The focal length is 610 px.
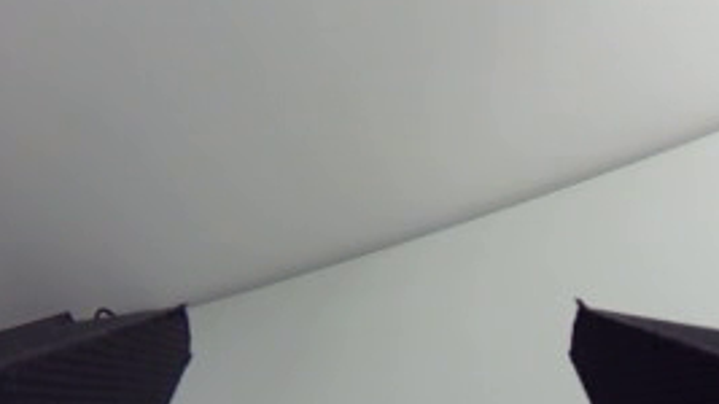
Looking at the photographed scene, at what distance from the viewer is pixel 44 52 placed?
74.6cm

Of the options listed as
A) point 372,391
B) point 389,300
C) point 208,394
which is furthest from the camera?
point 389,300

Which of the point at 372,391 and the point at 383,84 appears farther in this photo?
the point at 383,84

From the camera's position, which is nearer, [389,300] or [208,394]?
[208,394]

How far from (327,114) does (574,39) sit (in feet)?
1.102

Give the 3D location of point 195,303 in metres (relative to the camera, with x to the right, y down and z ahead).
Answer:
(-0.233, 0.145, 0.842)

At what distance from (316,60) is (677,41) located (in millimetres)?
490

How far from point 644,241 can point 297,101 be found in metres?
0.447

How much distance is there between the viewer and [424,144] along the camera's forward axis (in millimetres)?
776

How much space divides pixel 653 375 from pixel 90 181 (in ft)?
2.715

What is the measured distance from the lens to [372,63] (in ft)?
2.459

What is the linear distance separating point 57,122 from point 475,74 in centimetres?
56.9

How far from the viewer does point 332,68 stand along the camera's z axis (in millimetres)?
752

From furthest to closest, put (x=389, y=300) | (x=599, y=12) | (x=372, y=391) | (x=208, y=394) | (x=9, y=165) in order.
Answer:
(x=9, y=165) → (x=599, y=12) → (x=389, y=300) → (x=208, y=394) → (x=372, y=391)

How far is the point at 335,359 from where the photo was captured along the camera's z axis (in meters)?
0.542

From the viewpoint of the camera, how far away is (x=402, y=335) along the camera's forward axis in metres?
0.547

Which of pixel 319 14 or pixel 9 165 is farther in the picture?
pixel 9 165

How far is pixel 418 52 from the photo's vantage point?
0.746m

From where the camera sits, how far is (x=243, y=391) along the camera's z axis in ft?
1.766

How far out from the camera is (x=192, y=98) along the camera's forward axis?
2.502ft

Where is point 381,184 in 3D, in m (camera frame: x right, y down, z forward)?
(0.028, -0.022, 0.791)

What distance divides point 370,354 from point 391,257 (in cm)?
23.8

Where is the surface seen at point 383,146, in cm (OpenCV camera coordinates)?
(3.1, -7.0, 77.7)
